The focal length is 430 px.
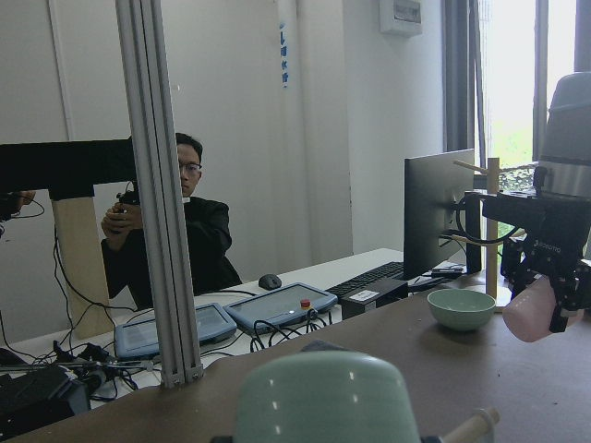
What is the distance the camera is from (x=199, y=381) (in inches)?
29.06

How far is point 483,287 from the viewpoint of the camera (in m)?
1.099

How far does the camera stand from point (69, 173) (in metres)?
1.122

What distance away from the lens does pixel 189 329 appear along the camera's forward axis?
725 millimetres

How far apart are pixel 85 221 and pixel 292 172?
1.745 m

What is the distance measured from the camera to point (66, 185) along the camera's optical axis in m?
1.124

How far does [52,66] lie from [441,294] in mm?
2226

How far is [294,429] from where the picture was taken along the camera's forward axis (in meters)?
0.111

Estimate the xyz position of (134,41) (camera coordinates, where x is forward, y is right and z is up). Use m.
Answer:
(0.631, -0.238, 0.270)

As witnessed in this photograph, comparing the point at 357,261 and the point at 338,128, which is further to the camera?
the point at 338,128

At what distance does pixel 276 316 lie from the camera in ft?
3.892

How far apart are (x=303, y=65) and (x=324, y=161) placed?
598mm

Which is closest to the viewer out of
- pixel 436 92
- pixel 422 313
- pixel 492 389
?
pixel 492 389

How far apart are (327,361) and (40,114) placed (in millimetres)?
2531

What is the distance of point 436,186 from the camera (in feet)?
3.845

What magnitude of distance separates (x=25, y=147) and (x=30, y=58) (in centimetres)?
141.8

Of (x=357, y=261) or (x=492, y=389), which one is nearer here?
(x=492, y=389)

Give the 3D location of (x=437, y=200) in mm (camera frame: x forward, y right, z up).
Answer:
(1188, 390, 64)

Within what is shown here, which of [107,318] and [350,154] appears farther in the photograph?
[350,154]

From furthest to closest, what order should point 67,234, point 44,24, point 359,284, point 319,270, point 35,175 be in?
point 44,24, point 319,270, point 359,284, point 67,234, point 35,175

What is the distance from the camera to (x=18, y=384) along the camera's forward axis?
729mm

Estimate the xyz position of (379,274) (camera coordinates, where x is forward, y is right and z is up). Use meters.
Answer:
(1.505, 0.294, -0.177)

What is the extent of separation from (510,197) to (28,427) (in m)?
0.772
